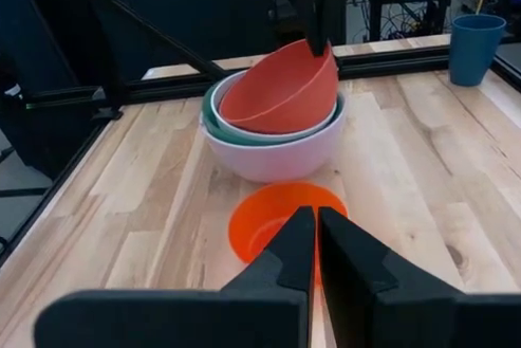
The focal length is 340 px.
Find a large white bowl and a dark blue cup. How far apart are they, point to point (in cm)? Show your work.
Large white bowl: at (285, 162), depth ≈ 37.7 cm
Dark blue cup: at (476, 29), depth ≈ 53.2 cm
Offset in the image plane ≈ 36.5 cm
Depth offset = 53.2 - 37.7 = 15.5 cm
Distance = √(offset in the image plane² + depth offset²) = √(36.5² + 15.5²) = 39.7 cm
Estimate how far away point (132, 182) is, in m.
0.49
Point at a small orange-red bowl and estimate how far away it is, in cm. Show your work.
Location: (264, 211)
Edges: (229, 238), (327, 190)
Span in pixels = √((327 - 229)² + (238 - 190)²) = 109 px
True span ≈ 11.6 cm
Distance from the camera = focal length · true span / span in pixels = 340 · 11.6 / 109 = 36.2 cm
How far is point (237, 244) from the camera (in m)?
0.35
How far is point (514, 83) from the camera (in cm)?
57.6
